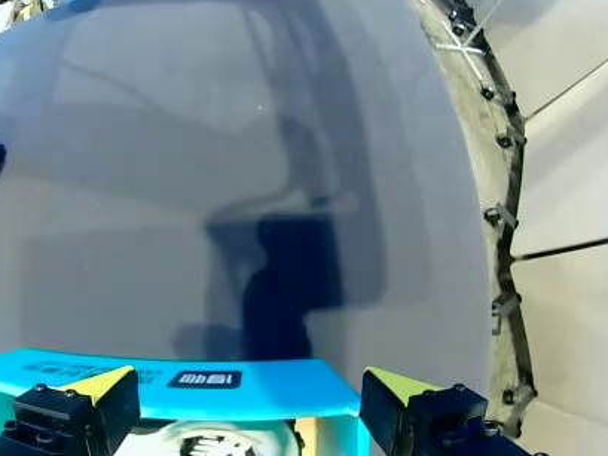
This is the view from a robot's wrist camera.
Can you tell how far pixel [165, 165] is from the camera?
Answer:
13 in.
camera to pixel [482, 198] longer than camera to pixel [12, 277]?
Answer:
Yep.
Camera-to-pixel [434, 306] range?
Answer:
13 in.
